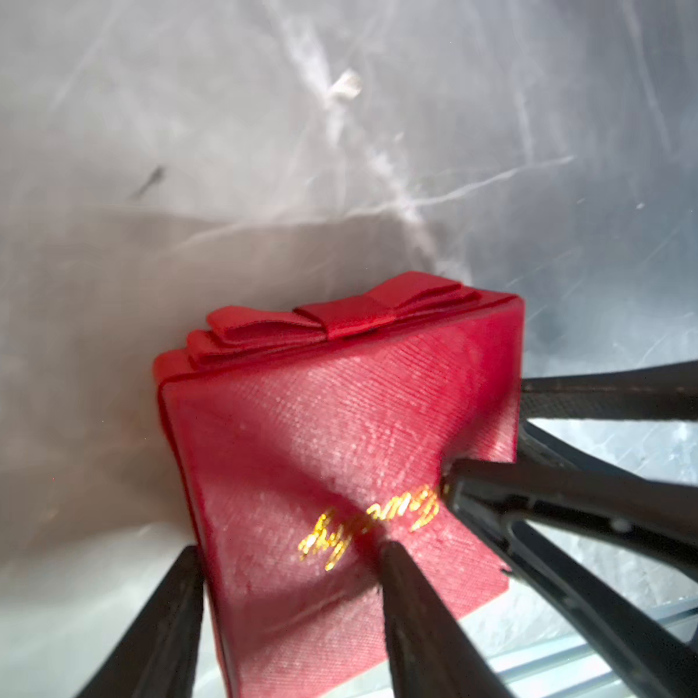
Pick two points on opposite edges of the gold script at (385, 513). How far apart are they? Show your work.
True size ≈ 3.6 cm
Opposite edges: (301, 553), (435, 490)
Size in pixels = √((435 - 301)² + (553 - 490)²) = 148 px
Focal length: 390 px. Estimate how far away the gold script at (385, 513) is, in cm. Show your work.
Distance = focal length × true size / size in pixels = 390 × 3.6 / 148 = 9.5 cm
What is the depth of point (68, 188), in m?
0.084
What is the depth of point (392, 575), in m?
0.085
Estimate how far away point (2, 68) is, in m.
0.075
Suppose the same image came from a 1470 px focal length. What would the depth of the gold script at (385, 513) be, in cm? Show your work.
Distance = focal length × true size / size in pixels = 1470 × 3.6 / 148 = 35.8 cm
